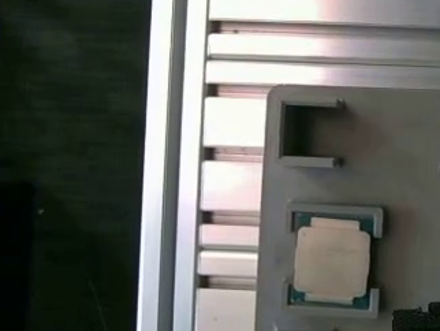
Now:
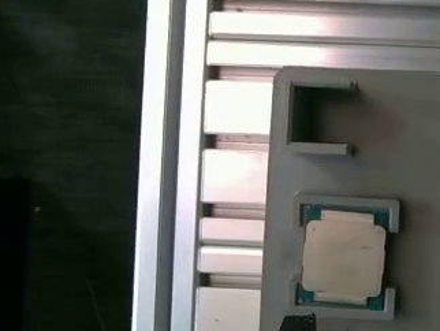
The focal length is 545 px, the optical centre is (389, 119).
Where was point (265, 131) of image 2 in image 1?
[260, 144]
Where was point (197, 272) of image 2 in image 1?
[197, 275]
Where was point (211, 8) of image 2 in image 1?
[209, 31]
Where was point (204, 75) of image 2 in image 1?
[203, 93]
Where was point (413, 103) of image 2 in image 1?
[396, 118]
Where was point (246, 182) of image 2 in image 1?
[243, 191]
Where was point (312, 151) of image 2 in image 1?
[301, 164]
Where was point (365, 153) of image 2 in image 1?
[352, 165]
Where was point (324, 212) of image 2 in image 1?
[314, 219]
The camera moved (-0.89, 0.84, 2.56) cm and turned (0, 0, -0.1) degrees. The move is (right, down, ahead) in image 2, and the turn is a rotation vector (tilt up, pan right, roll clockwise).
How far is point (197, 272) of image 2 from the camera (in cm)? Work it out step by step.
Same point in image 1: (197, 275)
Lens distortion: small
Without the rotation = (197, 275) rotated by (0, 0, 0.1) degrees = (197, 275)
Shift in y = 275 − 272 = 3 px, too small to triangulate
Depth ≈ 31.4 cm
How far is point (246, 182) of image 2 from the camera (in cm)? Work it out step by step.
Same point in image 1: (243, 191)
Lens distortion: small
Without the rotation = (243, 191) rotated by (0, 0, 0.1) degrees = (243, 191)
Shift in y = 191 − 182 = 9 px, too small to triangulate
Depth ≈ 31.4 cm
